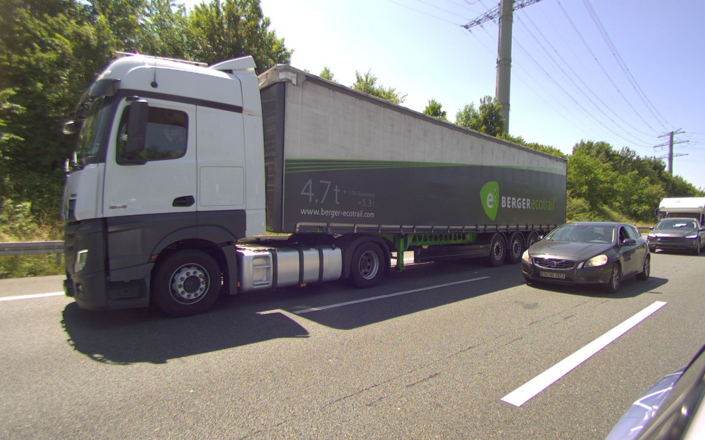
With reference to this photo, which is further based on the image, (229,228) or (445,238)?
(445,238)

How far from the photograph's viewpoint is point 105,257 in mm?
4879

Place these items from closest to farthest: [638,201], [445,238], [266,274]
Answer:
[266,274] → [445,238] → [638,201]

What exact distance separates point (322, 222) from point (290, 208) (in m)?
0.74

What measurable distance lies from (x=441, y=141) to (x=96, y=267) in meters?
7.74

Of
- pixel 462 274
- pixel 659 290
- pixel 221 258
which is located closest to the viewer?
pixel 221 258

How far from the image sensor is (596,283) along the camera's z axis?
7.65 meters

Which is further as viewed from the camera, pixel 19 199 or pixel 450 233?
pixel 19 199

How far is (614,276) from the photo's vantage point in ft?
25.3

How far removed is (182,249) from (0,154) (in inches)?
488

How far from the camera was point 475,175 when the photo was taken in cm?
1075

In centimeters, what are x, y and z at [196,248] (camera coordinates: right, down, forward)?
(-238, 42, 569)

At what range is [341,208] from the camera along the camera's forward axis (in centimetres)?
734

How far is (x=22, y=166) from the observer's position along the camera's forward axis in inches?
512

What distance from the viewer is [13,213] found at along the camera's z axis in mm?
11512

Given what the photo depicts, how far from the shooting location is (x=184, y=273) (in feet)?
18.0

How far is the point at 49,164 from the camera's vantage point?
13.6 m

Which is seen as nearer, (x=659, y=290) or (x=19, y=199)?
(x=659, y=290)

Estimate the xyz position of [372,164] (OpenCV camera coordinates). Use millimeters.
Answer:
(406, -1120, 7888)

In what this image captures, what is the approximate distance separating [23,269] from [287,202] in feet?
24.4

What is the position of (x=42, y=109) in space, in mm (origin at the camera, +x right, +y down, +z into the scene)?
(-11423, -3909, 13561)

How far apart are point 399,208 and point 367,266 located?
4.80 ft

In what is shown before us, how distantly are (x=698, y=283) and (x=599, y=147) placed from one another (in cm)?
7763
